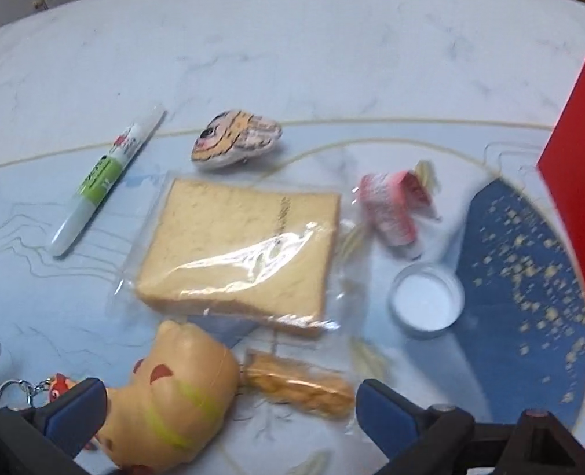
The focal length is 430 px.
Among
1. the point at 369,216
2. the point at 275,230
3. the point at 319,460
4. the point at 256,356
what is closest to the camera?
the point at 319,460

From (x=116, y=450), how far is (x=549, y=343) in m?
0.24

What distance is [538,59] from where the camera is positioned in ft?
1.17

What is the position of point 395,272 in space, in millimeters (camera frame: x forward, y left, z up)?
(243, -59, -19)

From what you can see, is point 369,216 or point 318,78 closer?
point 369,216

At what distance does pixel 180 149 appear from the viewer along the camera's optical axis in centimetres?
30.4

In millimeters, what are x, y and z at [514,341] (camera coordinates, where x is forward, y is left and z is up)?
(218, -128, -55)

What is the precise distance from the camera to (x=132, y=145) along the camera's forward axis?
293 millimetres

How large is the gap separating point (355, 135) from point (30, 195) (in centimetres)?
25.2

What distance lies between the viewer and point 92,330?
232mm

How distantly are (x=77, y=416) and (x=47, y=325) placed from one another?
171mm

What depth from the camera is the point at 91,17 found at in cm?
44.4

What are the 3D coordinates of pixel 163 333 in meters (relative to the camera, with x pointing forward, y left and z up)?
(0.188, 0.059, -0.044)

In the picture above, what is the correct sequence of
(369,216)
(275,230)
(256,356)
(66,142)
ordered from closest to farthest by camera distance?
(256,356) → (275,230) → (369,216) → (66,142)

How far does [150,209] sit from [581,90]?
29.1 cm

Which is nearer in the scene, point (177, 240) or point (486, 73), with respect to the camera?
point (177, 240)

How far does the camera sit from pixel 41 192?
294 millimetres

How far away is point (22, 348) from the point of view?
22.6cm

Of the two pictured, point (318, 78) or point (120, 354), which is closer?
point (120, 354)

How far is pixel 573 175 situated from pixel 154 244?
26.7 centimetres

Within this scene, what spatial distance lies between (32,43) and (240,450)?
0.52 meters

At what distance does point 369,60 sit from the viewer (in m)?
0.35

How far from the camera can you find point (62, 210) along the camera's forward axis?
11.14 inches
